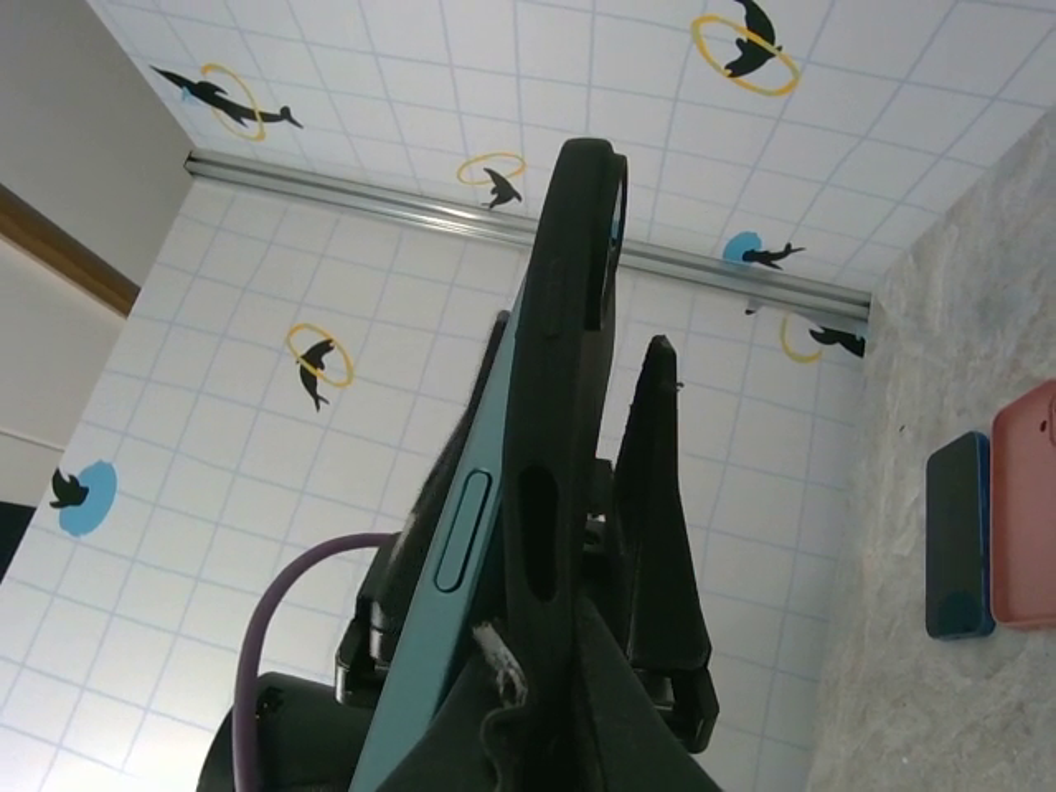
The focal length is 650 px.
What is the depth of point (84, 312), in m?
2.025
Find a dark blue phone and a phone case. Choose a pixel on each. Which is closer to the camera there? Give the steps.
Dark blue phone: at (959, 469), depth ~ 48.0 cm
Phone case: at (1025, 428), depth ~ 42.7 cm
Comparison: 42.7 < 48.0
Answer: phone case
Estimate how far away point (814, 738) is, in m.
0.636
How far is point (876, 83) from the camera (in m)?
0.538
